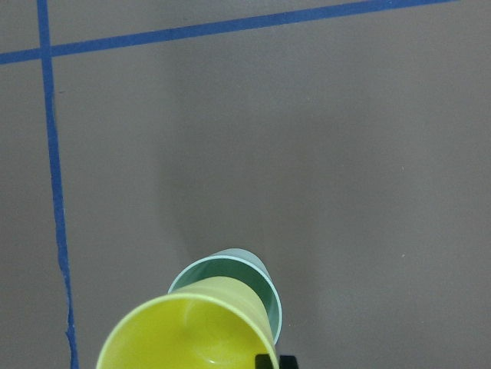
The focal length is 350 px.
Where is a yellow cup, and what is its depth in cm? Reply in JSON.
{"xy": [210, 324], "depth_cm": 21.4}
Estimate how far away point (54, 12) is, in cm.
32.4
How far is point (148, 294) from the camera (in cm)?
31.9
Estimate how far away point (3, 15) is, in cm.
32.7
